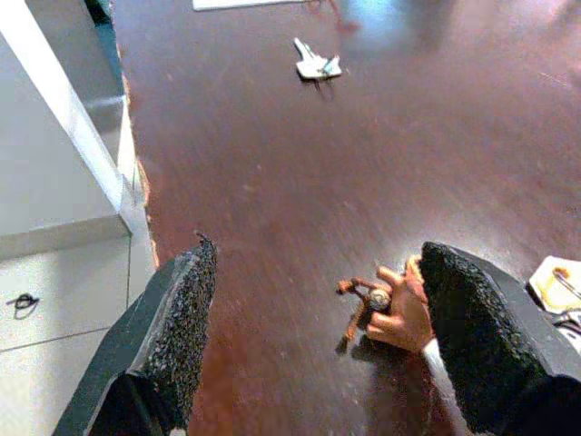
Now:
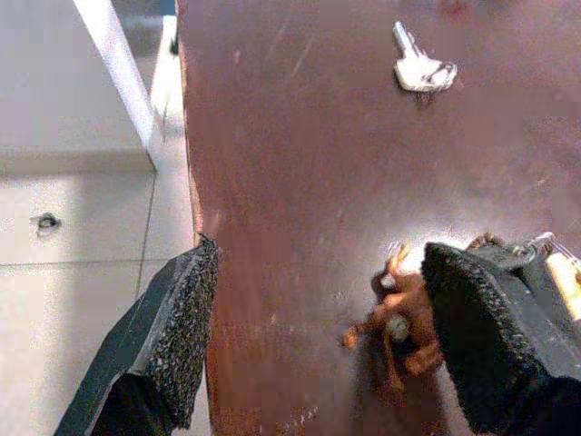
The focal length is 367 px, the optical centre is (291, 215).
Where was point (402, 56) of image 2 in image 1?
[301, 59]
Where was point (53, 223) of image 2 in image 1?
[30, 303]
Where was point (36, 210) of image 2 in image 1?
[12, 293]
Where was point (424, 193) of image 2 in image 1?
[323, 143]
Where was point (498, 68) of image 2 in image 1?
[375, 57]
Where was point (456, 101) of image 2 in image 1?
[344, 82]
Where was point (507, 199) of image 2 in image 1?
[387, 137]
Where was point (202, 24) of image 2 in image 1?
[141, 61]
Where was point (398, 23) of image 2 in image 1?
[296, 39]
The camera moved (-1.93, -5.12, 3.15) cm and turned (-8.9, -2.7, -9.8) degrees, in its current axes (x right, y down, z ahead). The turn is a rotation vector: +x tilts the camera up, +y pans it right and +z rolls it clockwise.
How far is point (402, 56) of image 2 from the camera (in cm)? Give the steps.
In image 1: (301, 59)
Lens distortion: small
Without the rotation = (301, 59) rotated by (8.9, 2.7, 9.8) degrees = (354, -8)
Shift in y = -8 - 56 = -64 px
Pixels from centre = -8 - 215 = -223 px
Depth = (focal length × move down - pixels from centre × move ahead) / shift = (367 × (-5.12) - (-223) × 3.15) / (-64) = (-1879.04 - (-702.45)) / (-64) = -1176.59 / (-64) = 18.4 cm
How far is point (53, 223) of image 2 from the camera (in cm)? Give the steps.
In image 1: (30, 303)
Lens distortion: small
Without the rotation = (30, 303) rotated by (8.9, 2.7, 9.8) degrees = (53, 201)
Shift in y = 201 - 223 = -22 px
Pixels from centre = 201 - 215 = -14 px
Depth = (focal length × move down - pixels from centre × move ahead) / shift = (367 × (-5.12) - (-14) × 3.15) / (-22) = (-1879.04 - (-44.1)) / (-22) = -1834.94 / (-22) = 83.4 cm
